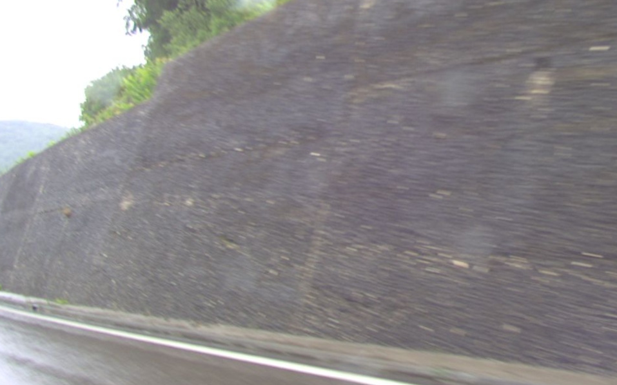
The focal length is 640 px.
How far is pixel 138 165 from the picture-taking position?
19.7 meters

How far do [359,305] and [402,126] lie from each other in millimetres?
2944

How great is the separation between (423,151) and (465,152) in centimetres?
89

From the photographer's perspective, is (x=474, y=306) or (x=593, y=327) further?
(x=474, y=306)

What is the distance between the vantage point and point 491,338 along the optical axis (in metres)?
7.93

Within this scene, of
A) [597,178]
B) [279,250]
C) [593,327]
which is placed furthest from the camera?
[279,250]

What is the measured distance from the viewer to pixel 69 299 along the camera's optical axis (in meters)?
20.6

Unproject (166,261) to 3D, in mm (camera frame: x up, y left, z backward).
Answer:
(-1638, 3334, -15997)

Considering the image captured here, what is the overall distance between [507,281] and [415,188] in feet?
7.74

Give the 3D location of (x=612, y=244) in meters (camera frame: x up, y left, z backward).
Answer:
(-0.57, -3.56, -7.09)

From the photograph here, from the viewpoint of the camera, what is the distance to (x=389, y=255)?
9972 mm

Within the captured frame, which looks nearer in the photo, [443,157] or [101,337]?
[443,157]

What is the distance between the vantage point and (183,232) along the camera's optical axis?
15.7 m

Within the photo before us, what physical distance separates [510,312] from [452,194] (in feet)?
7.01

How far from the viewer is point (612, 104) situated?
25.2 ft

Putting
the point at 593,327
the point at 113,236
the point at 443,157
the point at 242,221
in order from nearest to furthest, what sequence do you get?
the point at 593,327 → the point at 443,157 → the point at 242,221 → the point at 113,236

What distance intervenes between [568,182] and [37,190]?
85.6ft

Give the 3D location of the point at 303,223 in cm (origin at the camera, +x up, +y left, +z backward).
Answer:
(-56, 6, -1199)

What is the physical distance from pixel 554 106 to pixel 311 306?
5219 millimetres

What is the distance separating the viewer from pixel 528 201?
26.9 feet

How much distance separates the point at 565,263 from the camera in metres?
7.49

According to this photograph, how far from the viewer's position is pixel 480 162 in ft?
29.9
